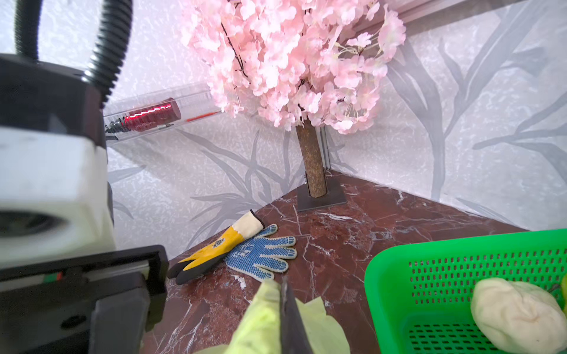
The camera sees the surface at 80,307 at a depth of eight centimetres.
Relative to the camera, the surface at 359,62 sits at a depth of thirty-three centimetres.
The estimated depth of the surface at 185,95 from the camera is fifty-five centimetres.
